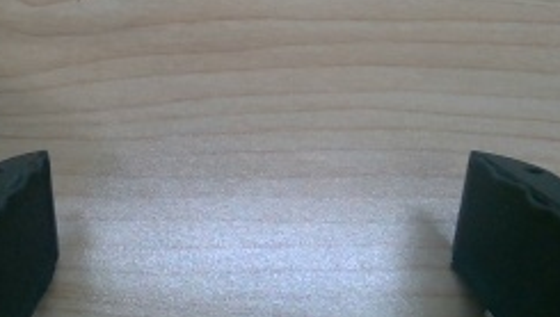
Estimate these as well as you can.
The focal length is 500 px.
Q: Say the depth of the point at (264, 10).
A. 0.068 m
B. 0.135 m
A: B. 0.135 m
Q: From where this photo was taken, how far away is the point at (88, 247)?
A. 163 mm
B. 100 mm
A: B. 100 mm
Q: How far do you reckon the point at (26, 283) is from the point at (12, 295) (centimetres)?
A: 0.4 cm
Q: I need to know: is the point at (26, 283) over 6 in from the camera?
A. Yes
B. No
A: B. No
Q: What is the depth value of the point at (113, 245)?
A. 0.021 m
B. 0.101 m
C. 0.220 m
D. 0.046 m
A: B. 0.101 m
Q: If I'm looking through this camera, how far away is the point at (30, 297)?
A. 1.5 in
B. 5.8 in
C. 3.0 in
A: C. 3.0 in
